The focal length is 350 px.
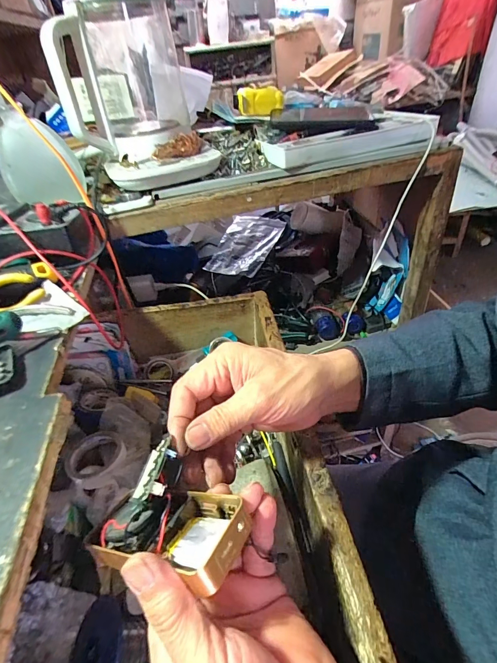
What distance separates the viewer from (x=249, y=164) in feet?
1.743

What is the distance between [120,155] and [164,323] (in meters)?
0.271

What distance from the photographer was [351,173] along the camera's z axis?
1.694 feet

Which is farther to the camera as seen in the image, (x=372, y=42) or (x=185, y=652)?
(x=372, y=42)

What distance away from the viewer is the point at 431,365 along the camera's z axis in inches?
11.94

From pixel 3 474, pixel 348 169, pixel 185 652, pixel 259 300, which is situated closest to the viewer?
pixel 185 652

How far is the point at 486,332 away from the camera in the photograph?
32.0 cm

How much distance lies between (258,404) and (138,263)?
2.125ft

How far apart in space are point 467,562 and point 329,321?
524mm

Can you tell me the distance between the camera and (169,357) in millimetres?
517

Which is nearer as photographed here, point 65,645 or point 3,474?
point 3,474

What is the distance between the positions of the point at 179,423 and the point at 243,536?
0.280ft

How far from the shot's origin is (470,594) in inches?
11.76

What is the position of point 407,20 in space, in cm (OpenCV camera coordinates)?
(94.4, -184.5, 206.9)

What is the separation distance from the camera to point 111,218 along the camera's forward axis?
481mm

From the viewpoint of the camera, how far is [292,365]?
10.42 inches

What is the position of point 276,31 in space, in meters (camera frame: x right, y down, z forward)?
(0.155, -1.693, 1.966)

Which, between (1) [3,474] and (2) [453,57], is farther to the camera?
(2) [453,57]

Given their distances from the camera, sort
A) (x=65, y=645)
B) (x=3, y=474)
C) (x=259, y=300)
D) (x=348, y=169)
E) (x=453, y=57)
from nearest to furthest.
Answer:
(x=3, y=474) < (x=65, y=645) < (x=259, y=300) < (x=348, y=169) < (x=453, y=57)

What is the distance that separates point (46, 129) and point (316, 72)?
242.6 centimetres

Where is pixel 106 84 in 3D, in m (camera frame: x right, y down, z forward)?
(-0.240, -0.418, 0.591)

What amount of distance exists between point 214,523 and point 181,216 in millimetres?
407

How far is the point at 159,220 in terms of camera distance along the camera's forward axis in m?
0.492
